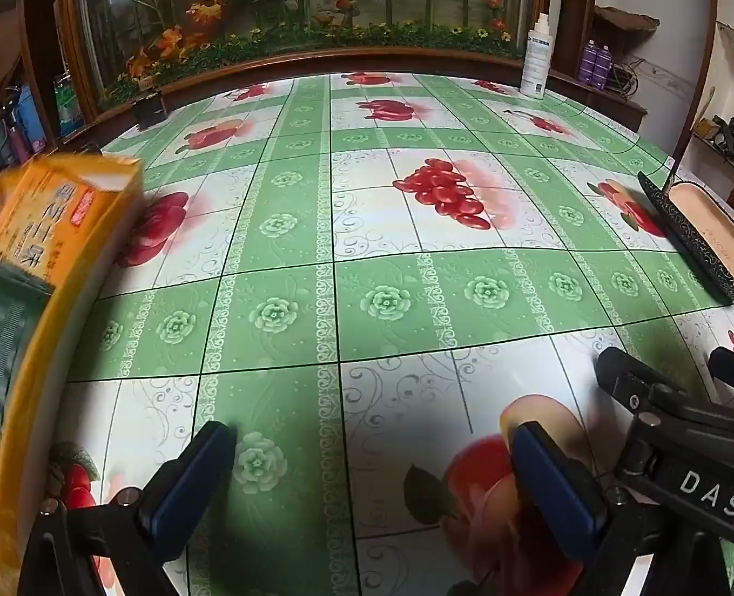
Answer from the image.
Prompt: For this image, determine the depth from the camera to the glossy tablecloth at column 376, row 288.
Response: 15.7 cm.

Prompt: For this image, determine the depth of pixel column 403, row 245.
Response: 17.6 cm.

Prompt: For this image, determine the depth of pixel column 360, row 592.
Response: 7.3 cm.

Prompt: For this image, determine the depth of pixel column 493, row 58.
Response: 98.7 cm.

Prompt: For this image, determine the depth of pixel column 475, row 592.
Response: 7.1 cm.

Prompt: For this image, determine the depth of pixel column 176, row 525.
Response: 6.0 cm.

